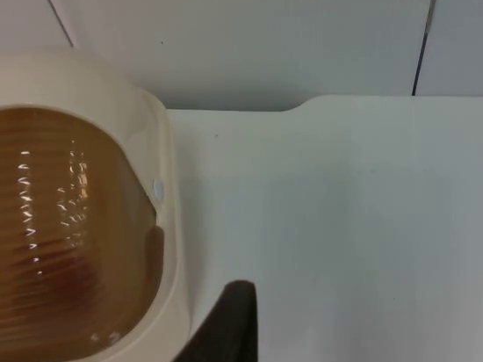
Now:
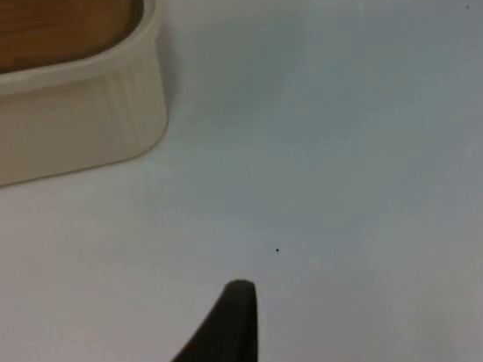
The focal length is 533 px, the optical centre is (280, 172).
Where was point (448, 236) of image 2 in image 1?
out of view
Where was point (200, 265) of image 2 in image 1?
out of view
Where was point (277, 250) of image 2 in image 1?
out of view
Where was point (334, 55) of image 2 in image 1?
[381, 238]
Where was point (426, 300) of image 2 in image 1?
out of view
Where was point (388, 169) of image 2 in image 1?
out of view
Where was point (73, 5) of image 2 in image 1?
[78, 298]
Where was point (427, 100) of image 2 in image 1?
out of view
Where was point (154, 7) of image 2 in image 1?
[174, 264]
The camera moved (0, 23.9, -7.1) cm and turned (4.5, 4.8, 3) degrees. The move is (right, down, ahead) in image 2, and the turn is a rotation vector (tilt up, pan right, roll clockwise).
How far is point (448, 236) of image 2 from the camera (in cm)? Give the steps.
In image 1: out of view, so can't triangulate
Estimated depth ≈ 45.5 cm
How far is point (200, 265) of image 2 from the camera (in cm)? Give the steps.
In image 1: out of view, so can't triangulate
Estimated depth ≈ 44.5 cm
